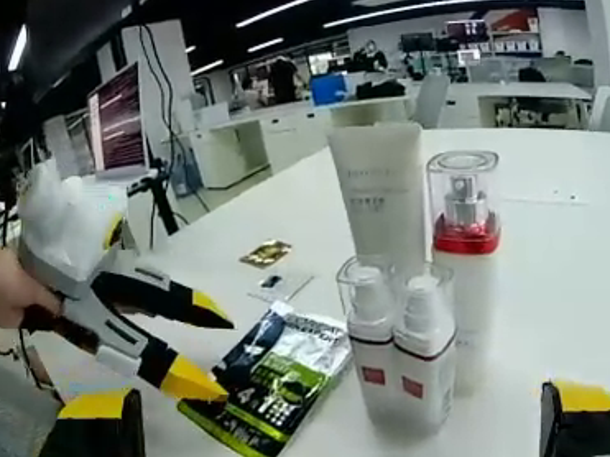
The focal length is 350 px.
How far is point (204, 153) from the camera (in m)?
3.590
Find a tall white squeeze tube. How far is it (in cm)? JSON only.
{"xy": [375, 158], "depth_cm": 19.8}
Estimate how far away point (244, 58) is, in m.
5.360
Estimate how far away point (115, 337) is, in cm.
19.3
